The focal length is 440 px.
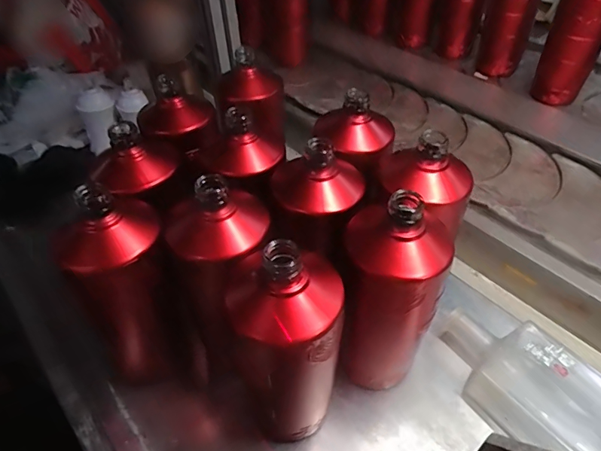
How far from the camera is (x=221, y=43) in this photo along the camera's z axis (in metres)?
0.702

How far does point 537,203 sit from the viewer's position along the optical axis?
1.935 ft

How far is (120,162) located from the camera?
1.303 ft

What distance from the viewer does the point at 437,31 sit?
97.5cm

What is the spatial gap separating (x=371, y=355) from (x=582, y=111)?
0.636 m

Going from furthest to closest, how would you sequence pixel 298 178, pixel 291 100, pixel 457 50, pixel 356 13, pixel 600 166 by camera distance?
pixel 356 13 → pixel 457 50 → pixel 291 100 → pixel 600 166 → pixel 298 178

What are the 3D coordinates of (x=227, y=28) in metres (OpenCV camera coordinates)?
(-0.113, -0.307, 0.683)

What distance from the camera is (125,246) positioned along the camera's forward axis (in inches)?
12.89

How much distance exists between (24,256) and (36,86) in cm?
35.0

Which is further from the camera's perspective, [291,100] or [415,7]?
[415,7]

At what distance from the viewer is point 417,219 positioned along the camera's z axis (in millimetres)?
316

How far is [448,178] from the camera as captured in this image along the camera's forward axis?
1.248ft

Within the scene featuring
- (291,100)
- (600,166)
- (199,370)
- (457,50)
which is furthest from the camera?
(457,50)

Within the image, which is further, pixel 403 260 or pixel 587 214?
pixel 587 214

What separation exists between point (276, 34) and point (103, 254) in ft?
2.325

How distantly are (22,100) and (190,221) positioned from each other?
65.0 centimetres

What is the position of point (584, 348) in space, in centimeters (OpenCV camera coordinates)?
(33.1, 14.4, 51.4)

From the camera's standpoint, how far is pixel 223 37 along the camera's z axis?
0.707 metres

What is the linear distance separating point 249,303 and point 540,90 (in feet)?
2.361

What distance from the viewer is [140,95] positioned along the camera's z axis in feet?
2.212

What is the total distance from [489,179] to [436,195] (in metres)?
0.293

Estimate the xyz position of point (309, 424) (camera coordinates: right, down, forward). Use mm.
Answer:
(8, 172, 381)

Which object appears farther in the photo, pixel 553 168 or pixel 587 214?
pixel 553 168
